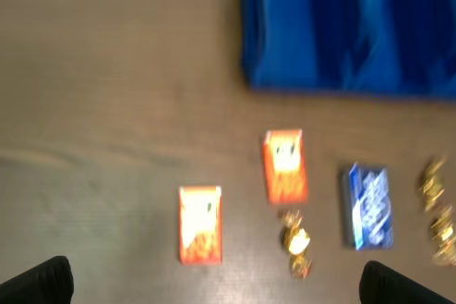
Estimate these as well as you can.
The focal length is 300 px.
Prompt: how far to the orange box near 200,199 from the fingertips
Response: 18.6 centimeters.

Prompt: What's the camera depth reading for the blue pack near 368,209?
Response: 28.4 centimeters.

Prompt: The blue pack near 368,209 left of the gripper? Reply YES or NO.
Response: NO.

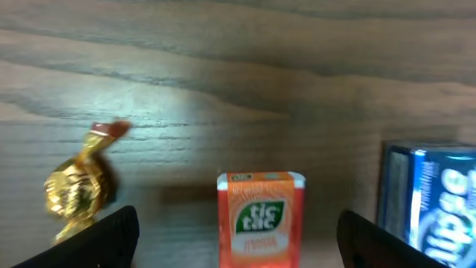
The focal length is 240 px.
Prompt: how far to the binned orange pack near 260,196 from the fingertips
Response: 1.6 centimeters.

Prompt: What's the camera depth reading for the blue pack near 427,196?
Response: 10.3 centimeters.

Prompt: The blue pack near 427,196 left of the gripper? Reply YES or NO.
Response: NO.

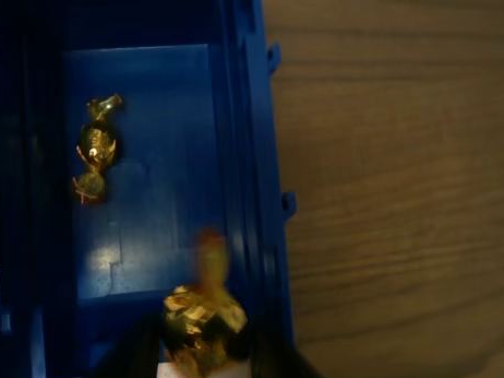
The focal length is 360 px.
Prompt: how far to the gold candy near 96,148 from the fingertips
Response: 11.4 centimeters.

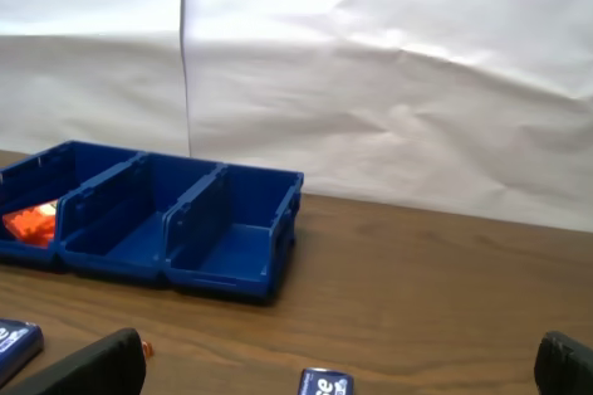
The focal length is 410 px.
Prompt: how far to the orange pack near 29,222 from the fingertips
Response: 43.4 centimeters.

